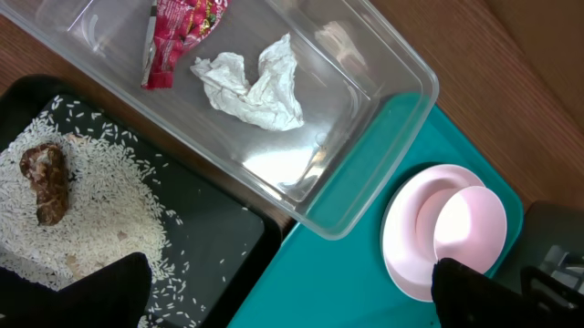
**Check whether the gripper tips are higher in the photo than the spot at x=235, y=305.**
Yes.

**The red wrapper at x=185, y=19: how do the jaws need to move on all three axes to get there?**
Go 10.1 centimeters to the left, 7.3 centimeters up and 23.8 centimeters forward.

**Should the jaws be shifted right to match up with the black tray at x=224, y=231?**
No

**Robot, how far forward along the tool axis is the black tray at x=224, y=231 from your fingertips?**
19.1 centimeters more.

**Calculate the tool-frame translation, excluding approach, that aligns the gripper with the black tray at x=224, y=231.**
The sideways and vertical offset from the gripper's axis to the black tray at x=224, y=231 is 7.7 centimeters to the left and 13.9 centimeters down.

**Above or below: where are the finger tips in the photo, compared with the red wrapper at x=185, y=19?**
The finger tips appear below the red wrapper at x=185, y=19 in the photo.

